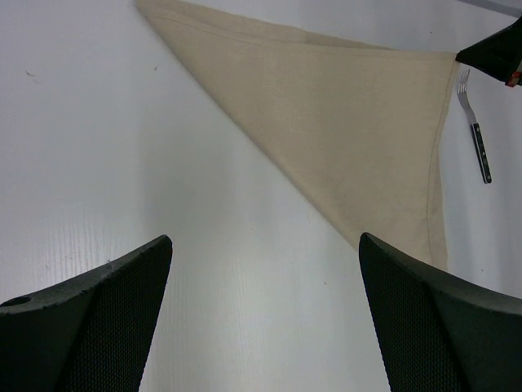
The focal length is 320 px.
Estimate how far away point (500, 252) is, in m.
0.602
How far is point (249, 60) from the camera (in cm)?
43.2
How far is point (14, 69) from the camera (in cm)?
33.3
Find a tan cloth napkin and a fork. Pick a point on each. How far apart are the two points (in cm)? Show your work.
Tan cloth napkin: pixel (347, 114), depth ≈ 48.8 cm
Fork: pixel (462, 79), depth ≈ 60.0 cm
Offset in the image plane ≈ 26.8 cm
Depth offset = 60.0 - 48.8 = 11.2 cm
Distance = sqrt(offset in the image plane^2 + depth offset^2) = sqrt(26.8^2 + 11.2^2) = 29.0 cm
